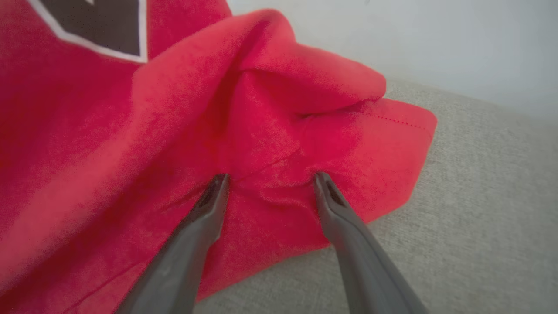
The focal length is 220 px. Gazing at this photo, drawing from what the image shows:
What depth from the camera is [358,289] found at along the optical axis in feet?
0.206

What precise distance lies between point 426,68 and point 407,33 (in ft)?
0.175

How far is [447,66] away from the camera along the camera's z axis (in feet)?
0.852

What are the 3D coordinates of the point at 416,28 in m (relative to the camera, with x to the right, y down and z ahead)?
(0.158, -0.168, 0.242)

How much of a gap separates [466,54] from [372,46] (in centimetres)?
10.6

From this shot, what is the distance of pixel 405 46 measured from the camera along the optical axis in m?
0.262

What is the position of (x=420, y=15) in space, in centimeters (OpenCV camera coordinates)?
(15.6, -17.5, 23.0)

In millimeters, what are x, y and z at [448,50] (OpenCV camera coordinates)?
(200, -146, 246)

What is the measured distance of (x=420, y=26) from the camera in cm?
23.8

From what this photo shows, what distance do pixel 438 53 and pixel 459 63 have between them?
0.092ft

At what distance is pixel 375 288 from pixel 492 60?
0.324 m

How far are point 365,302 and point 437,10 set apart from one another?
302 millimetres

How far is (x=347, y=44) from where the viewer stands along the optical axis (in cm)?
28.7

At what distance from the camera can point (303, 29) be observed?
29.0cm

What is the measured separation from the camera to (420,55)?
26.3 cm

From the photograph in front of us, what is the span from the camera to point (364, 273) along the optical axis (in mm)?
63

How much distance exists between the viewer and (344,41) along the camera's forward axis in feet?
0.934
